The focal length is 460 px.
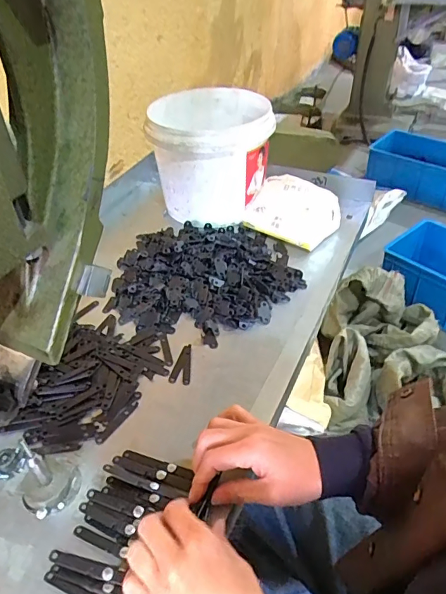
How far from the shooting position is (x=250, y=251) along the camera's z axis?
2.125ft

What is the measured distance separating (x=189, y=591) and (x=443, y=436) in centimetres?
21.6

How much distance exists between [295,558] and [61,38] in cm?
59.8

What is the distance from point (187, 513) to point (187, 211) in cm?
47.6

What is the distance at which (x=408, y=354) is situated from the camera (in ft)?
4.324

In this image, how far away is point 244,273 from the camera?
1.977ft

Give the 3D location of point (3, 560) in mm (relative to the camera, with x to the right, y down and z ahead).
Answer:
(-171, 204, 356)

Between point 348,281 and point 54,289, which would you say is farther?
point 348,281

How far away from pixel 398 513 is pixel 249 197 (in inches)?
18.67

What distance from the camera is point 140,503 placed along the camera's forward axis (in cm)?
38.1

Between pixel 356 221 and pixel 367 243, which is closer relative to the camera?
pixel 356 221

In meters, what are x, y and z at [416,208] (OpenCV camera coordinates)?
(0.946, -0.432, 2.243)

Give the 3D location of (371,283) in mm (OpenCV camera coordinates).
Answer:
(468, -43, 1446)

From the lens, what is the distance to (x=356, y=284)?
1.465 meters

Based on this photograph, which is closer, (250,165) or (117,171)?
(250,165)

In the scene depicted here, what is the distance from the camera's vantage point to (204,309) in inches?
22.04

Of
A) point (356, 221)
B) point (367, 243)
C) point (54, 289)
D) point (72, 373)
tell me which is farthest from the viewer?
point (367, 243)

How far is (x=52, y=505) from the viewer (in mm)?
387

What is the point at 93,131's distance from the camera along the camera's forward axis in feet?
0.903

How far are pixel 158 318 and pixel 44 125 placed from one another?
30.6 centimetres

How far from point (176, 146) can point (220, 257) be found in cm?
16.2

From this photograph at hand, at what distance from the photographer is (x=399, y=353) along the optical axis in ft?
4.283

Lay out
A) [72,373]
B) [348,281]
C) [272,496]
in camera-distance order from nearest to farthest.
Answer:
[272,496] → [72,373] → [348,281]
